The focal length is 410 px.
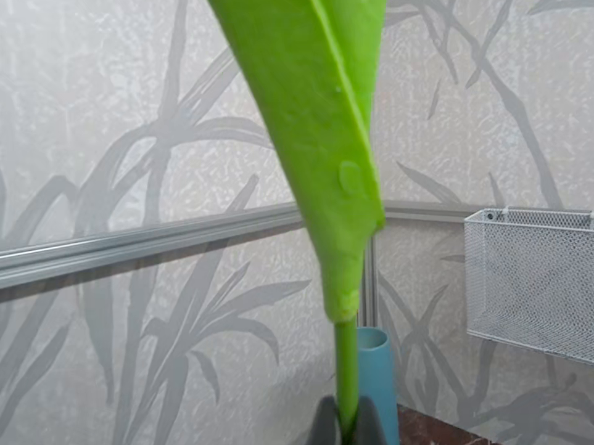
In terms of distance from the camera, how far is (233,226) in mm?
620

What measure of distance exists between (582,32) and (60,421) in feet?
2.785

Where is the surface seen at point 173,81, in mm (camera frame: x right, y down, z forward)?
(-163, -181, 574)

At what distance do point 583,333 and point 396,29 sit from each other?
1.970 ft

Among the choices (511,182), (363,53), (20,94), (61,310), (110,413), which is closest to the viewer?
(363,53)

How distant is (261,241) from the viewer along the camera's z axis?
2.341 ft

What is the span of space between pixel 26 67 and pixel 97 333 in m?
0.289

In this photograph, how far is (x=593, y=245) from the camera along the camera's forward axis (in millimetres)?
585

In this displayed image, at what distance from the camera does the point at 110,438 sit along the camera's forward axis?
0.564 metres

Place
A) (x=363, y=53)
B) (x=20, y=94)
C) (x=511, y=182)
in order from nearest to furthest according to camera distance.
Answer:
(x=363, y=53) < (x=20, y=94) < (x=511, y=182)

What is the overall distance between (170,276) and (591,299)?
628 millimetres

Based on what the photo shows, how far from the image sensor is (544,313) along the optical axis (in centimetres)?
65.0

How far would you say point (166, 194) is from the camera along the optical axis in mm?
585

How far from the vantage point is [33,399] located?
1.645 feet

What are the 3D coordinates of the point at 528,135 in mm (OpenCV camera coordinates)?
(392, -137, 646)

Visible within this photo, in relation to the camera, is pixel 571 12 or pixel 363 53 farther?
pixel 571 12

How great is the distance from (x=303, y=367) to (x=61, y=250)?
488 millimetres

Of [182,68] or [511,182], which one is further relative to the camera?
[511,182]

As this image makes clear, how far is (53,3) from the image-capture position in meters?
0.467

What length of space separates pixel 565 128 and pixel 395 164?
320 millimetres

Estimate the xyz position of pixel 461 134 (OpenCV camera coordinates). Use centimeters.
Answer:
(30.7, -15.4, 72.4)

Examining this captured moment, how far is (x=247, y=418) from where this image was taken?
2.350ft
